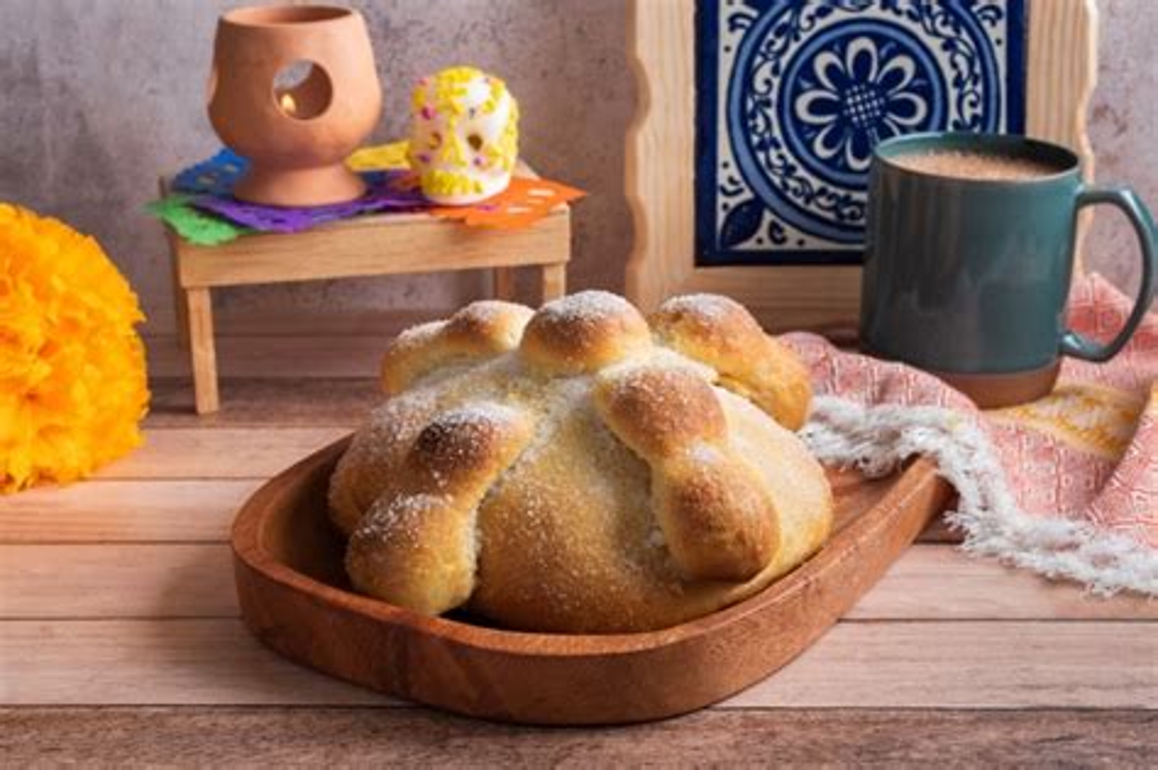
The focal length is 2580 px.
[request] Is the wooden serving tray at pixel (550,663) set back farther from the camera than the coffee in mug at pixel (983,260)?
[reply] No
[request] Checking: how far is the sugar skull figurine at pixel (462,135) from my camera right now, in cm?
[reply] Roughly 119.2 cm.
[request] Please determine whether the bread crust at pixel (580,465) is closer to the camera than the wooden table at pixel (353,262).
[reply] Yes
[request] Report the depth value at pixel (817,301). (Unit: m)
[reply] 1.277 m.
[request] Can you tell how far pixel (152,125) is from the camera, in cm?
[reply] Estimated at 132.7 cm.
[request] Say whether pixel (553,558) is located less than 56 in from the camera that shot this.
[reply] Yes
